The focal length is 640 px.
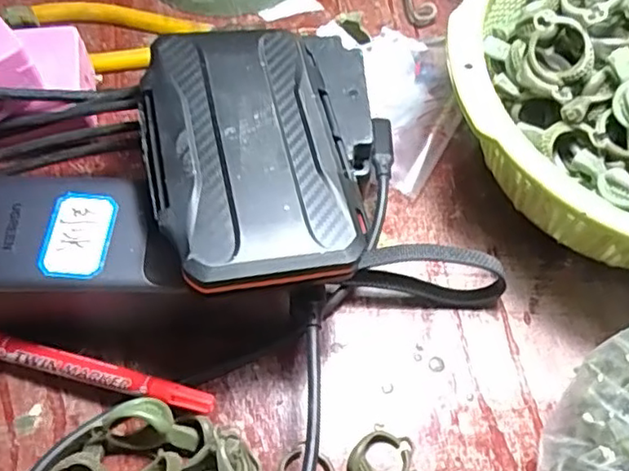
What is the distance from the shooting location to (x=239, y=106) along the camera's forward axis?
0.264m

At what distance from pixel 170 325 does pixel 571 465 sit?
0.550 feet

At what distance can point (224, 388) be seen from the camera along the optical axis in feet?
0.908

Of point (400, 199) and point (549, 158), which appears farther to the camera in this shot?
point (400, 199)

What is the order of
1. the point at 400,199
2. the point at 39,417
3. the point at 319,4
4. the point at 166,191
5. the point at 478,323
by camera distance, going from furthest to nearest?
the point at 319,4
the point at 400,199
the point at 478,323
the point at 39,417
the point at 166,191

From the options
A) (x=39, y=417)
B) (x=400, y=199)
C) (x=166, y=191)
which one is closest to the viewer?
(x=166, y=191)

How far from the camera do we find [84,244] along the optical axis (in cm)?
25.3

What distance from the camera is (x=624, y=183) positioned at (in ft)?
0.796

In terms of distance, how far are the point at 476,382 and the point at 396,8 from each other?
0.251m

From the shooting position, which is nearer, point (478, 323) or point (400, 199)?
point (478, 323)

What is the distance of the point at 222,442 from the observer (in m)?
0.241

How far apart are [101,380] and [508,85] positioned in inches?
8.32

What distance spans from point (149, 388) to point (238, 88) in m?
0.128

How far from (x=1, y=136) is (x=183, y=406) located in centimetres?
15.8

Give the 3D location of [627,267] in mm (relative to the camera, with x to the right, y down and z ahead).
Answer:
(144, 15, 287)

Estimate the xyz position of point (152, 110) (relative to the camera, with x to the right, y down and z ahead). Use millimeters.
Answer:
(-66, -50, 266)

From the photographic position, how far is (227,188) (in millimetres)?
244

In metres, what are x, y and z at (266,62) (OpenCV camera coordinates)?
(-0.020, -0.075, 0.283)

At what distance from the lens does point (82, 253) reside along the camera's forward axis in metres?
0.252

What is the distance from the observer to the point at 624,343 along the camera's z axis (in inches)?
9.49

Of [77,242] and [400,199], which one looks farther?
[400,199]

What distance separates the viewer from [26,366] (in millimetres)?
268

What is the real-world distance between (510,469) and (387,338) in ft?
0.252
